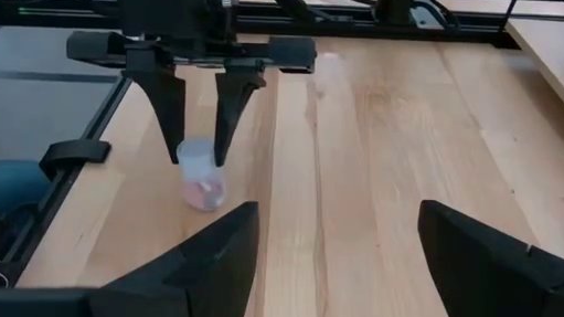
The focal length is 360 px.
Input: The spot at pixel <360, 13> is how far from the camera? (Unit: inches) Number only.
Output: 22.2
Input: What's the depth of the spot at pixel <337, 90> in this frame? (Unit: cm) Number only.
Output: 44.9
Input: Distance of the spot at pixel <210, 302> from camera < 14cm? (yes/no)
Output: Yes.
